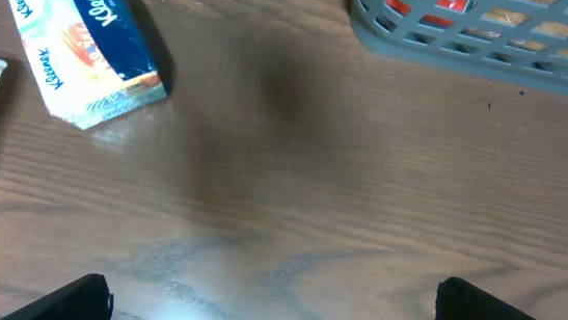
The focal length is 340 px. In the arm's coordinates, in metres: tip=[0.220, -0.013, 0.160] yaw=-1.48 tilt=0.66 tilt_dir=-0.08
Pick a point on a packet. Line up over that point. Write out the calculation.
Packet: pixel (93, 65)
Spot straight below the gripper: (241, 259)
Gap right in the image ~ -0.103 m
Gap up in the image ~ 0.128 m
Image right, in the arm's axes = (cos(yaw), sin(yaw)) = (cos(-1.48), sin(-1.48)) = (0.091, -0.996)
Image up, in the arm's axes = (-sin(yaw), cos(yaw)) = (0.996, 0.091)
Move = gap right * image right + gap up * image up = -0.103 * (0.091, -0.996) + 0.128 * (0.996, 0.091) = (0.118, 0.114) m
Target = tip + move = (0.220, -0.013) + (0.118, 0.114) = (0.338, 0.101) m
Length of the move = sqrt(0.118**2 + 0.114**2) = 0.164 m
Lined up to begin with (within 0.02 m)? 0.164 >= 0.02, so no
